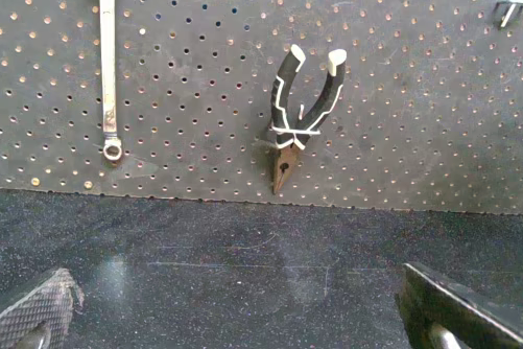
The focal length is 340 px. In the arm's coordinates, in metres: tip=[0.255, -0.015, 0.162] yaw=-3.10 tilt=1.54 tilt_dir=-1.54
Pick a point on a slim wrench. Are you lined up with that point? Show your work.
Slim wrench: at (112, 128)
Where the gripper would land if lowered straight down: below the image
Offset right in the image ~ -0.115 m
Offset up in the image ~ 0.224 m
Image right, in the arm's axes = (cos(yaw), sin(yaw)) = (cos(-3.10), sin(-3.10)) = (-0.999, -0.042)
Image up, in the arm's axes = (-sin(yaw), cos(yaw)) = (0.042, -0.999)
Move = offset right * image right + offset up * image up = -0.115 * (-0.999, -0.042) + 0.224 * (0.042, -0.999) = (0.124, -0.219) m
Goal = tip + move = (0.255, -0.015) + (0.124, -0.219) = (0.379, -0.234) m
Distance to move = sqrt(0.124**2 + (-0.219)**2) = 0.252 m
Lined up (within 0.02 m)? 0.252 >= 0.02, so no
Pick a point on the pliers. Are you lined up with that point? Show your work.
Pliers: at (292, 138)
Where the gripper would land if lowered straight down: below the image
Offset right in the image ~ 0.055 m
Offset up in the image ~ 0.227 m
Image right, in the arm's axes = (cos(yaw), sin(yaw)) = (cos(-3.10), sin(-3.10)) = (-0.999, -0.042)
Image up, in the arm's axes = (-sin(yaw), cos(yaw)) = (0.042, -0.999)
Move = offset right * image right + offset up * image up = 0.055 * (-0.999, -0.042) + 0.227 * (0.042, -0.999) = (-0.045, -0.229) m
Goal = tip + move = (0.255, -0.015) + (-0.045, -0.229) = (0.210, -0.244) m
Distance to move = sqrt((-0.045)**2 + (-0.229)**2) = 0.233 m
Lined up (within 0.02 m)? 0.233 >= 0.02, so no
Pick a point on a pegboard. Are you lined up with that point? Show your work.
Pegboard: at (441, 139)
Where the gripper would land if lowered straight down: below the image
Offset right in the image ~ 0.226 m
Offset up in the image ~ 0.282 m
Image right, in the arm's axes = (cos(yaw), sin(yaw)) = (cos(-3.10), sin(-3.10)) = (-0.999, -0.042)
Image up, in the arm's axes = (-sin(yaw), cos(yaw)) = (0.042, -0.999)
Move = offset right * image right + offset up * image up = 0.226 * (-0.999, -0.042) + 0.282 * (0.042, -0.999) = (-0.214, -0.291) m
Goal = tip + move = (0.255, -0.015) + (-0.214, -0.291) = (0.041, -0.306) m
Distance to move = sqrt((-0.214)**2 + (-0.291)**2) = 0.361 m
Lined up (within 0.02 m)? 0.361 >= 0.02, so no
